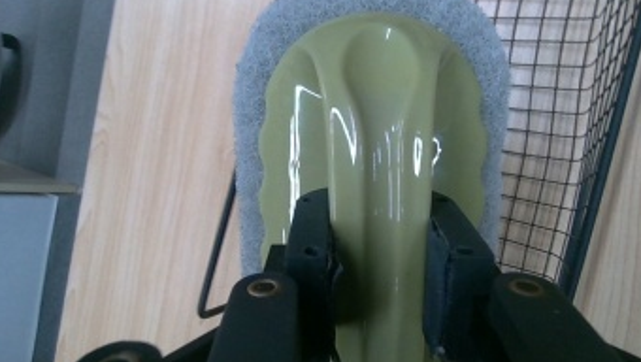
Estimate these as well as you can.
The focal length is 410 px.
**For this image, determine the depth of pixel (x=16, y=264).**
125.1 centimeters.

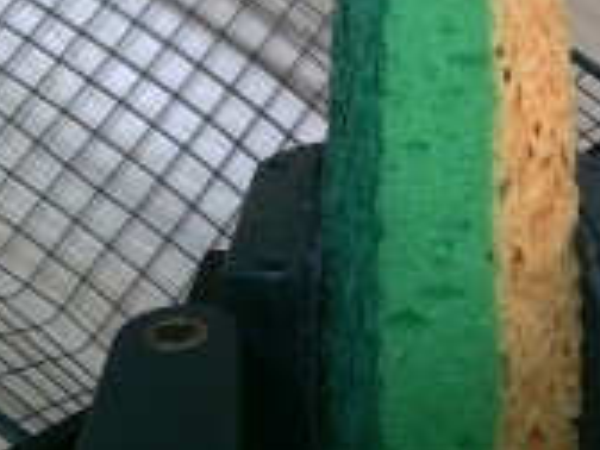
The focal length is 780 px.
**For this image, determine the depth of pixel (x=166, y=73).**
25.9 centimeters.

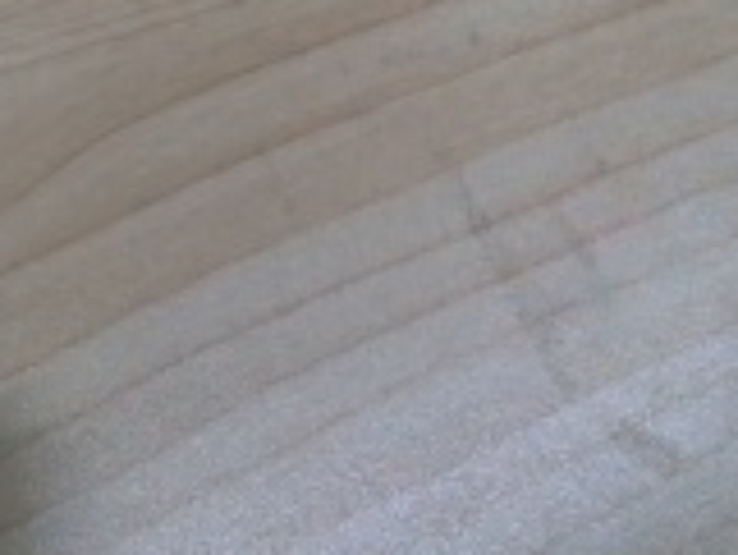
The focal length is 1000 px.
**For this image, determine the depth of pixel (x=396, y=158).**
11.6 centimeters.

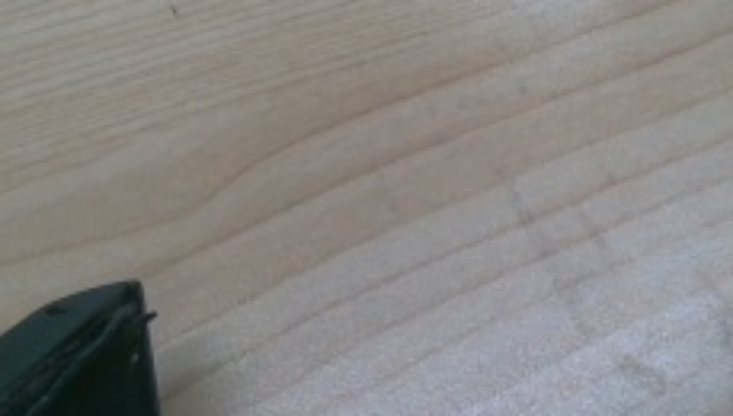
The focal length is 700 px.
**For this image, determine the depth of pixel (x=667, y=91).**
12.2 centimeters.

